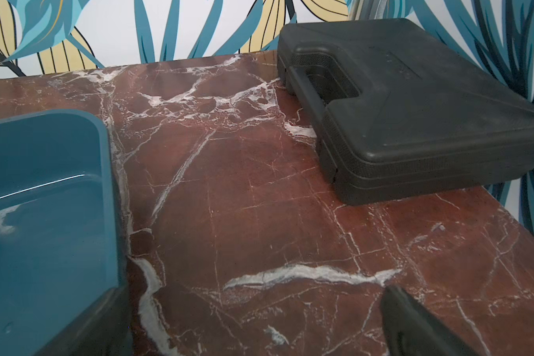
To center on the black hard case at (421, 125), the arm must translate right.
In the end effector's frame, the black hard case's up/down displacement from the approach line is 1.0 centimetres up.
The black hard case sits 20.9 centimetres from the camera.
